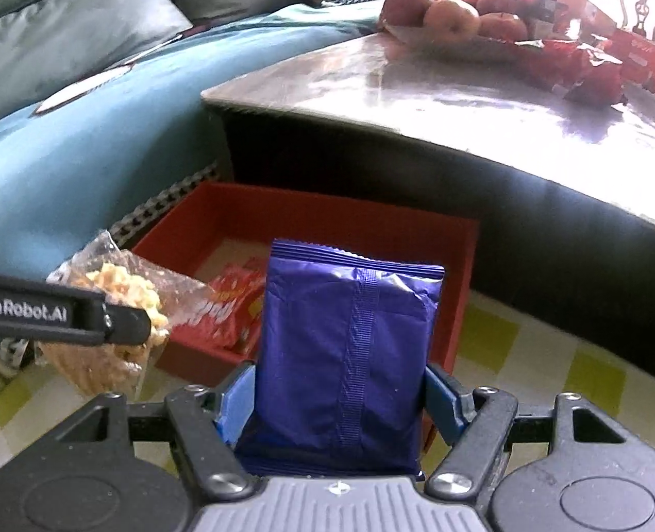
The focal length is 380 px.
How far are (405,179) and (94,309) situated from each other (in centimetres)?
25.8

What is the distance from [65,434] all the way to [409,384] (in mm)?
107

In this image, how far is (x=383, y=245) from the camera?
344 mm

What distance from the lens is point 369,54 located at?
1.547ft

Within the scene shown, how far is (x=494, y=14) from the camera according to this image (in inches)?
16.78

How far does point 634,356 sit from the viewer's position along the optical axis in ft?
0.804

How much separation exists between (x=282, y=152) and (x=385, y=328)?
28.7 centimetres

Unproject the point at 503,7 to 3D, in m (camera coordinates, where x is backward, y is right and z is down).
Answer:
(-0.442, 0.263, -0.396)

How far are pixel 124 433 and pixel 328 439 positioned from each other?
7.5 cm

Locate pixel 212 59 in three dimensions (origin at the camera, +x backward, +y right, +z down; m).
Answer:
(-0.472, -0.164, -0.292)

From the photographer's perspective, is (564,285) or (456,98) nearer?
(564,285)

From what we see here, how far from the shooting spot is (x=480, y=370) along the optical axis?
273 mm

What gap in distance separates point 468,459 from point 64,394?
357 mm

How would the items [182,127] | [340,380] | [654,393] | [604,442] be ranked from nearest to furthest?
[604,442]
[340,380]
[654,393]
[182,127]

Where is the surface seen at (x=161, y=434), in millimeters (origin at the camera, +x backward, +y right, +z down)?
(-82, -41, 41)

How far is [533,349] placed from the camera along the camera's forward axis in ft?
0.911

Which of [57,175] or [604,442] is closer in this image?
[604,442]

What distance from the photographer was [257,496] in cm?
5.3

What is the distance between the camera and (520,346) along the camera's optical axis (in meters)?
0.282

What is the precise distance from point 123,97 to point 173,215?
0.643 feet

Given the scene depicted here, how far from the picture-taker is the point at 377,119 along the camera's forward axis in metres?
0.291

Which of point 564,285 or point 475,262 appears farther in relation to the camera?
point 475,262

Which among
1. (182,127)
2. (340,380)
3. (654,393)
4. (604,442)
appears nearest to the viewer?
(604,442)
